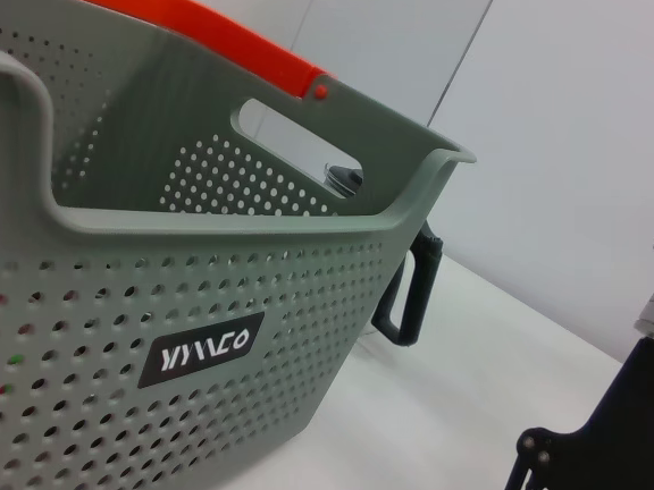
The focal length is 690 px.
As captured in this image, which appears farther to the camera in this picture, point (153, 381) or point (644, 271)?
point (644, 271)

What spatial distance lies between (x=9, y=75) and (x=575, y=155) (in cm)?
83.3

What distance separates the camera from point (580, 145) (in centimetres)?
87.6

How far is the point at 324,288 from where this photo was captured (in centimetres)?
30.9

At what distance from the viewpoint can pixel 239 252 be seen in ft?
0.782

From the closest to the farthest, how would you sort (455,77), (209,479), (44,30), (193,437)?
(193,437) → (209,479) → (44,30) → (455,77)

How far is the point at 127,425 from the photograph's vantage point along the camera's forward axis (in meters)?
0.244

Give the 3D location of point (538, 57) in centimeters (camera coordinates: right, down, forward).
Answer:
(26.6, -23.7, 88.3)

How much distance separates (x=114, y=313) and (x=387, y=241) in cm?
16.5

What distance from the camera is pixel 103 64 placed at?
1.477 ft

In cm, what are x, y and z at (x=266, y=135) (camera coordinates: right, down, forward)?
(-5.7, -10.4, 65.3)

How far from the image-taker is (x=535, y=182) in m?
0.906

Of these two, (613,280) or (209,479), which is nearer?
(209,479)

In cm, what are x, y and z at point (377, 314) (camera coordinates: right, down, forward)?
(4.1, 5.7, 56.6)

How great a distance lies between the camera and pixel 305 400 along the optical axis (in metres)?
0.375

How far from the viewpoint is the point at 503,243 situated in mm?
936

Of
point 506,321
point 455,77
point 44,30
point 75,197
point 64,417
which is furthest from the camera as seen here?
point 455,77

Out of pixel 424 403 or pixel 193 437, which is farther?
pixel 424 403

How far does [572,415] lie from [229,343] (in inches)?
18.44

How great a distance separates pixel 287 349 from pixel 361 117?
6.78 inches

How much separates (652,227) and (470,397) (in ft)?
1.370

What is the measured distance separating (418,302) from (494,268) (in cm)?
43.0

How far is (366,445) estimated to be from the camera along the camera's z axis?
1.448 ft
